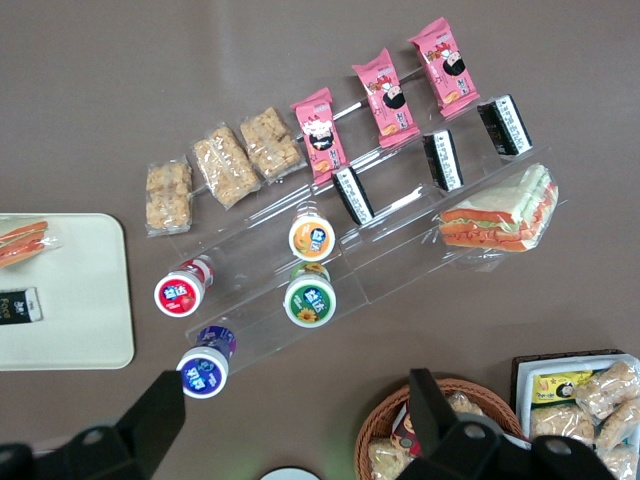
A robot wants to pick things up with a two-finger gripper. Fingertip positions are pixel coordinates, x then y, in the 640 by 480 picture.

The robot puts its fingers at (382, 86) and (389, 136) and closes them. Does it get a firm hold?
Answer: No

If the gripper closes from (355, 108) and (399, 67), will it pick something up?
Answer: Yes

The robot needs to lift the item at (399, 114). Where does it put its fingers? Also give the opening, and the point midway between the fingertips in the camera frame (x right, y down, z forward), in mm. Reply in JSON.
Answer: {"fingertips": [[359, 118], [408, 94]], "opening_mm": 80, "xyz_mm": [87, -195, 559]}

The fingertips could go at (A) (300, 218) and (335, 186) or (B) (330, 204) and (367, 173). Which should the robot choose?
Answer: B

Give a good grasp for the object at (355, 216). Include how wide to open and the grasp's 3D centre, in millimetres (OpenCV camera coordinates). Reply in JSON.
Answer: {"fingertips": [[333, 203], [368, 185]], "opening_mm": 51, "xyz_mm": [35, -60, 505]}

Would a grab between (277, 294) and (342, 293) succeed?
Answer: Yes

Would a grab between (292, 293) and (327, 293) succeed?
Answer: No

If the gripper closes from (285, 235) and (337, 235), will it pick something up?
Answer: Yes

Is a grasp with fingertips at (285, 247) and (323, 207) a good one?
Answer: No

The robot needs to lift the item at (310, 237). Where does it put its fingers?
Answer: [[277, 233], [345, 239]]

